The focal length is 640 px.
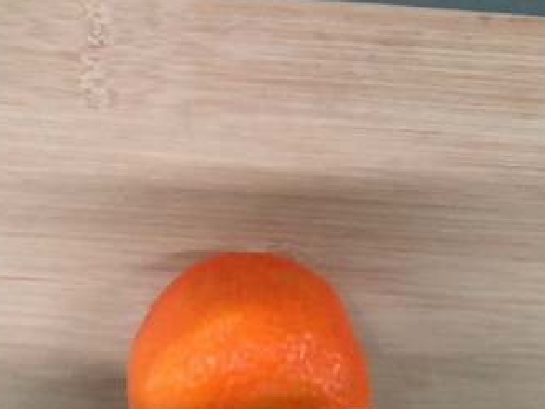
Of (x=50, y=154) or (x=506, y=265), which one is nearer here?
(x=50, y=154)

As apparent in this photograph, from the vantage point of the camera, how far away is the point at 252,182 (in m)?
0.20

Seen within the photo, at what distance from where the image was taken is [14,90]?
0.19 meters

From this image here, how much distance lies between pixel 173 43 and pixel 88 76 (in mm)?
27

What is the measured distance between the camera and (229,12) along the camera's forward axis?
7.33 inches

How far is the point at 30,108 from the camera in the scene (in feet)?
0.61

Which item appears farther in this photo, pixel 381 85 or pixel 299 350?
pixel 381 85

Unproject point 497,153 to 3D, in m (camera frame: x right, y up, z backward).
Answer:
(0.068, 0.016, -0.204)

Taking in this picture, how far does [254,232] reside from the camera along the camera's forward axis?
20.4 cm

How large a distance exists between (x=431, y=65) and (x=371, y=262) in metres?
0.06

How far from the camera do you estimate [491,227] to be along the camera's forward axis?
0.21 meters

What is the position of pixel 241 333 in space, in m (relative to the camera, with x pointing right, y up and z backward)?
(-0.008, -0.033, -0.161)

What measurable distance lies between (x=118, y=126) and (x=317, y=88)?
0.199ft

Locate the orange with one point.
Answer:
(247,376)

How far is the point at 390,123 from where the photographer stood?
199 mm

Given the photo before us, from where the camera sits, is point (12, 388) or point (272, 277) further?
point (12, 388)

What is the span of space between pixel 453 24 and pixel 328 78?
0.04 metres

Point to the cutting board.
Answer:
(161, 123)

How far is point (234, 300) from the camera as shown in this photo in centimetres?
17.0
